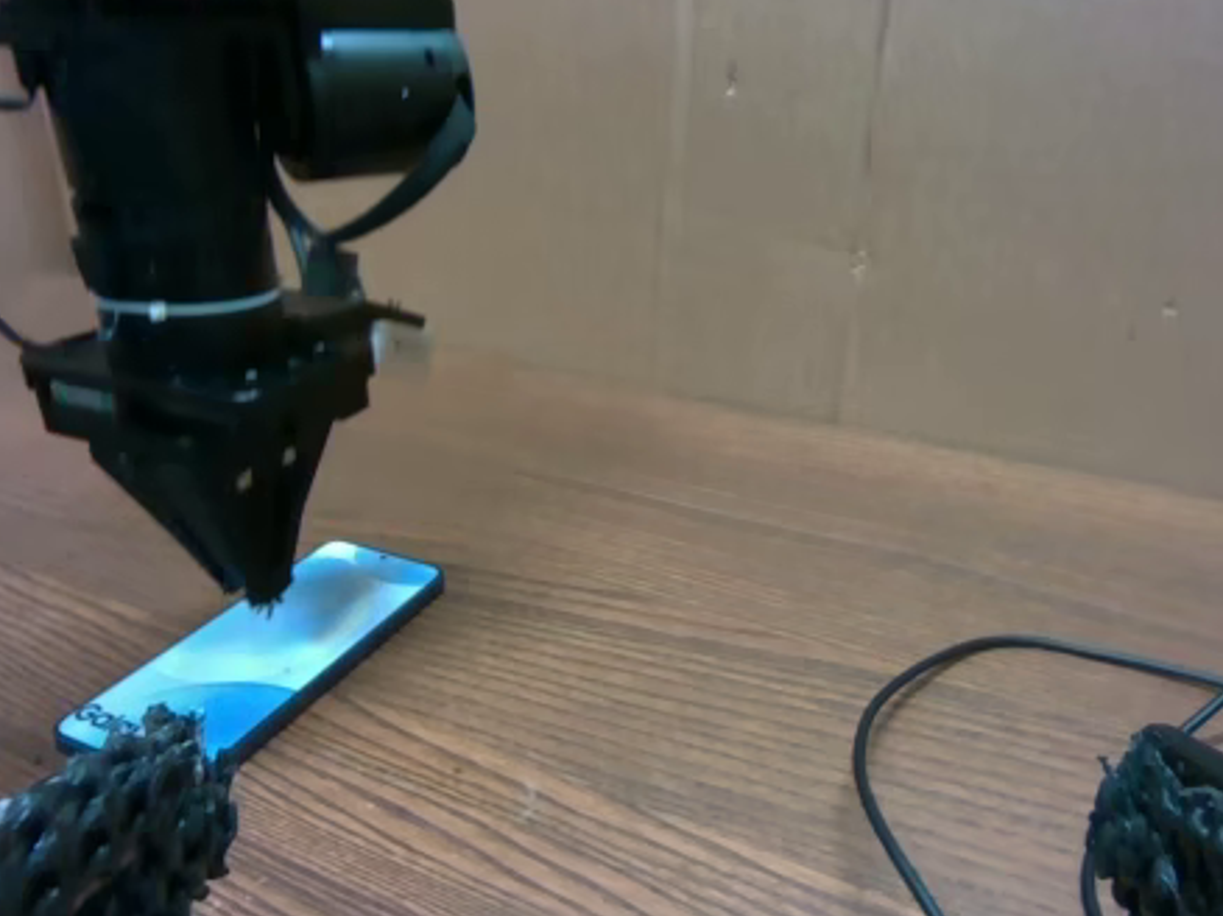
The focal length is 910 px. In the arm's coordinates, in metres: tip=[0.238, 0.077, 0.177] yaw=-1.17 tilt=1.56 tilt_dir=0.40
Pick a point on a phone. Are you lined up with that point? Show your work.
Phone: pixel (255, 666)
Spot straight below the gripper: below the image
Error right in the image ~ -0.177 m
Error up in the image ~ 0.230 m
Image right, in the arm's axes = (cos(yaw), sin(yaw)) = (cos(-1.17), sin(-1.17)) = (0.390, -0.921)
Image up, in the arm's axes = (-sin(yaw), cos(yaw)) = (0.921, 0.390)
Move = error right * image right + error up * image up = -0.177 * (0.390, -0.921) + 0.230 * (0.921, 0.390) = (0.143, 0.253) m
New position = tip + move = (0.238, 0.077) + (0.143, 0.253) = (0.381, 0.330) m
Length of the move = sqrt(0.143**2 + 0.253**2) = 0.291 m
Lined up (within 0.02 m)? 0.291 >= 0.02, so no
